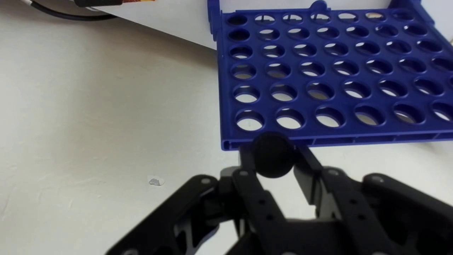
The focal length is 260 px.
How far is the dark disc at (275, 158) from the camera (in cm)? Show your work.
Real size ≈ 3.1 cm
Edges: (256, 137), (287, 172)
Size in the image = sqrt((287 - 256)^2 + (172 - 137)^2) = 47 px
Distance from the camera = focal length * real size / size in the image = 260 * 3.1 / 47 = 17.1 cm
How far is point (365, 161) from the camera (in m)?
0.518
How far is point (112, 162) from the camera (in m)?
0.297
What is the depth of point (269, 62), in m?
0.256
